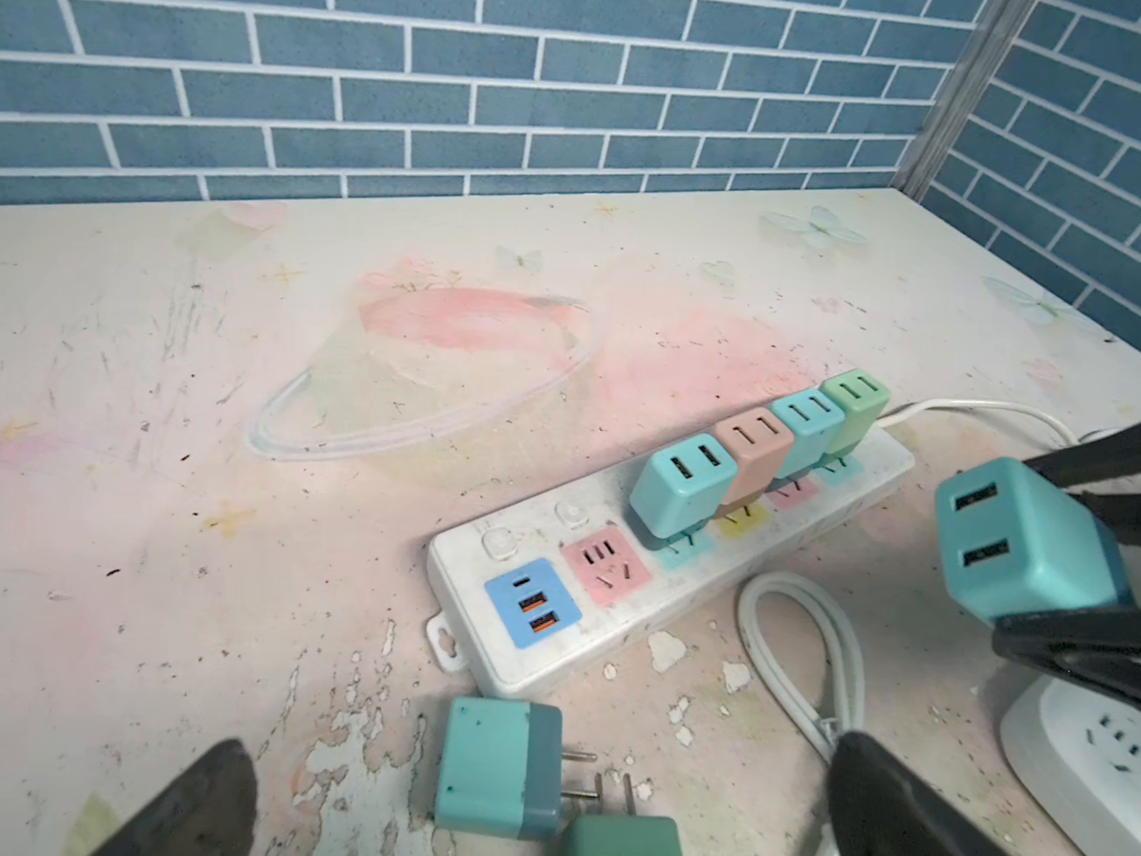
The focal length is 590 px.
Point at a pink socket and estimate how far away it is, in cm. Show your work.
Pixel: (607, 568)
Endpoints: (580, 581), (634, 546)
Size in pixels = sqrt((634 - 580)^2 + (581 - 546)^2) = 64 px
True size: about 3.3 cm
Depth = focal length * true size / size in pixels = 590 * 3.3 / 64 = 30.4 cm
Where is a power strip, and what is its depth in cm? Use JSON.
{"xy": [542, 525], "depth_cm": 29.9}
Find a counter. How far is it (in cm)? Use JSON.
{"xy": [86, 391], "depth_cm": 35.6}
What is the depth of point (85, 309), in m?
0.40
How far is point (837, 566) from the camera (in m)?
0.35
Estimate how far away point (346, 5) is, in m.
0.49
